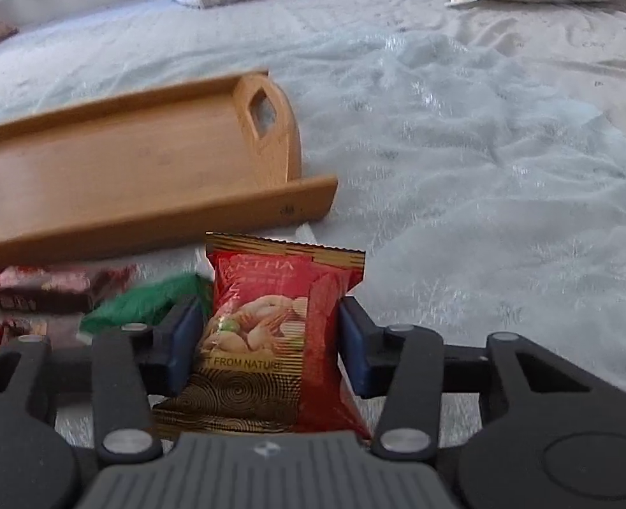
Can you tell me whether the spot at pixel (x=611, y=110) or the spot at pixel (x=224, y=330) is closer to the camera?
the spot at pixel (x=224, y=330)
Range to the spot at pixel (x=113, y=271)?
237 millimeters
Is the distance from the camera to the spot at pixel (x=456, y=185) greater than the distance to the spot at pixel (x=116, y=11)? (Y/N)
N
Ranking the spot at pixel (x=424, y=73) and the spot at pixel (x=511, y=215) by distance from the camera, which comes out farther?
the spot at pixel (x=424, y=73)
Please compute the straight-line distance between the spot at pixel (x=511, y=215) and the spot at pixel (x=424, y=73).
260 millimeters
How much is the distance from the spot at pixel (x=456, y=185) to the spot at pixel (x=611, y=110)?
238 millimeters
